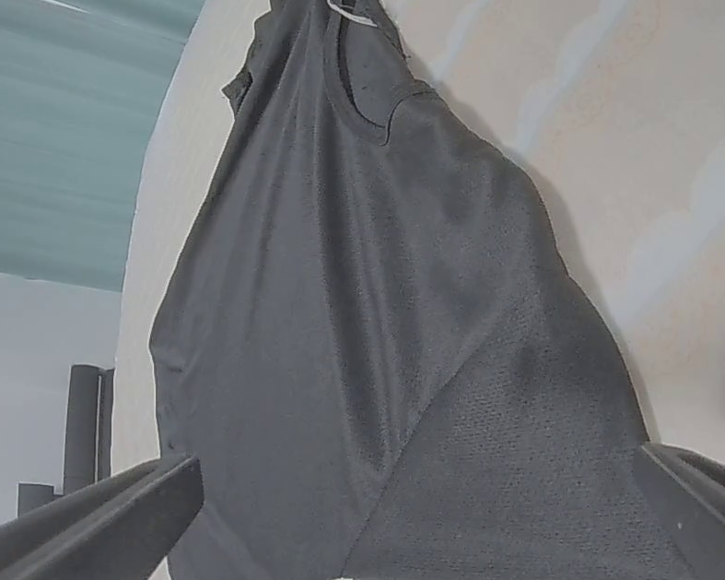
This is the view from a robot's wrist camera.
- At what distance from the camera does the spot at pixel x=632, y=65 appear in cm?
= 12.9
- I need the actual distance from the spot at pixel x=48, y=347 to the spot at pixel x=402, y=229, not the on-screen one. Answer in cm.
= 271.8
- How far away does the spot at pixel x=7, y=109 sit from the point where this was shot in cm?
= 163.9
